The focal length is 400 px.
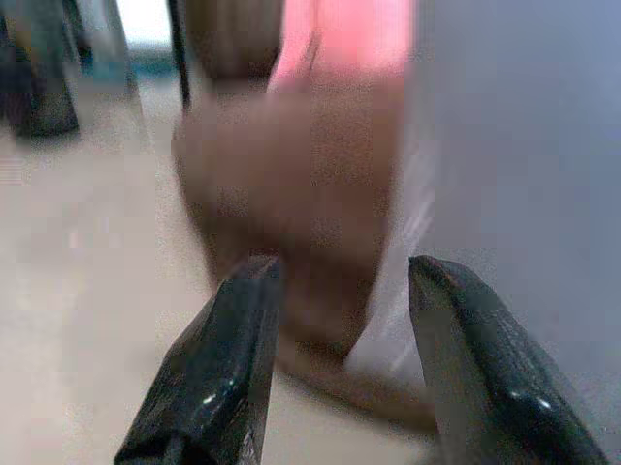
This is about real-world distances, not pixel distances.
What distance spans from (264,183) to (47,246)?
28.65 inches

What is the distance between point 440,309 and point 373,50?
1.867ft

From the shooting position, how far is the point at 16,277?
2.676ft

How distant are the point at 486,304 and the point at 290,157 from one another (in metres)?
0.36

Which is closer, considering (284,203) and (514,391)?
(514,391)

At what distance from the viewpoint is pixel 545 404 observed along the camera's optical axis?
57 mm

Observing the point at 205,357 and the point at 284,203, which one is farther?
the point at 284,203

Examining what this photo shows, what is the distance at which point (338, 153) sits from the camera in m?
0.41

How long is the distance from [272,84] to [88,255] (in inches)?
23.00

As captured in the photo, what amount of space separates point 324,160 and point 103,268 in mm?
649

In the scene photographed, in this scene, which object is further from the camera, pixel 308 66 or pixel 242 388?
pixel 308 66

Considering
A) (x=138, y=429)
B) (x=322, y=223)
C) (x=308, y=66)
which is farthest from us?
(x=308, y=66)

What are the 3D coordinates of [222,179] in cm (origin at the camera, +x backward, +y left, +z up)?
(-43.1, 10.0, 5.7)

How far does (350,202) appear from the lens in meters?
0.37

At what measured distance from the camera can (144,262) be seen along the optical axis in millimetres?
854

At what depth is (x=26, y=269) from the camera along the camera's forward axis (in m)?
0.83

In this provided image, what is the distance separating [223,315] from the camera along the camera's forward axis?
7.0 centimetres

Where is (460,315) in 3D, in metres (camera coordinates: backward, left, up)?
(-0.072, -0.026, -0.015)

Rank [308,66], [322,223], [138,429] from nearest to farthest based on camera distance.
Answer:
[138,429] < [322,223] < [308,66]

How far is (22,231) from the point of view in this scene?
2.999 ft

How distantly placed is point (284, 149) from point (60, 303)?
0.63 meters

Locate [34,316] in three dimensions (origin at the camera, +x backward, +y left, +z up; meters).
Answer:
(-0.758, 0.541, -0.162)

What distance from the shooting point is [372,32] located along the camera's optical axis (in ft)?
1.84
